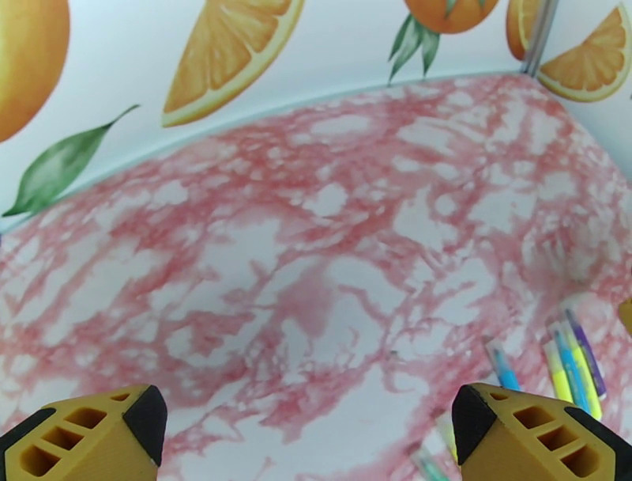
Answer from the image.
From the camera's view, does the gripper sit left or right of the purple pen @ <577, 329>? Left.
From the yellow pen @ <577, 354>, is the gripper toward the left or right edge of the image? Left.
